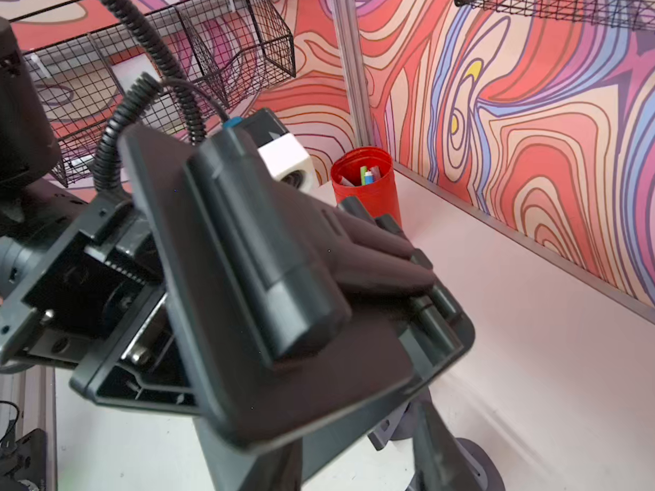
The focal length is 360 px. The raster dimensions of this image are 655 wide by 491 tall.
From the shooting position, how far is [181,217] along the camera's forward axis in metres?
0.07

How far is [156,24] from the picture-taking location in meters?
0.55

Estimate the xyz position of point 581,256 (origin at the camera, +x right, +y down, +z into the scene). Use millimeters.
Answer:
(402, 16, 532)

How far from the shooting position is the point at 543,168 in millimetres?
516

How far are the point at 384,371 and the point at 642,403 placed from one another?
0.48 meters

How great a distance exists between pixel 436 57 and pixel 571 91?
0.24 metres

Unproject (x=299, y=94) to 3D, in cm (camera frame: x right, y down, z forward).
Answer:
(-5.7, -30.2, 75.7)

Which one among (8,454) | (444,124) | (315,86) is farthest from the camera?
(315,86)

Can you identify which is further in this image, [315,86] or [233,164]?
[315,86]

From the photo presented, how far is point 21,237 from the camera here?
184mm

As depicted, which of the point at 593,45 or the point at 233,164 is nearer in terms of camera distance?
the point at 233,164

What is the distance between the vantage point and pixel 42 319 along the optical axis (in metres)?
0.15

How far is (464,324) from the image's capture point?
148 mm

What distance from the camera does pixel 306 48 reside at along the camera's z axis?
0.72 metres

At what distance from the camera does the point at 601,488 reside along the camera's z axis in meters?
0.35

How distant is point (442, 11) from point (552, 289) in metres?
0.44

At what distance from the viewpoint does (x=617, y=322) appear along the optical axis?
0.45 metres

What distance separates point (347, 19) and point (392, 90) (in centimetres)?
16.3

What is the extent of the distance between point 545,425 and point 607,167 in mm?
312

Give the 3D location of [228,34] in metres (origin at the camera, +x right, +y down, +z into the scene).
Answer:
(-0.170, -0.342, 0.619)

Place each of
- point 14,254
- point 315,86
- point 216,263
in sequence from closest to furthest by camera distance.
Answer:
1. point 216,263
2. point 14,254
3. point 315,86

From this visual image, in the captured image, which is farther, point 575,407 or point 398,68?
point 398,68
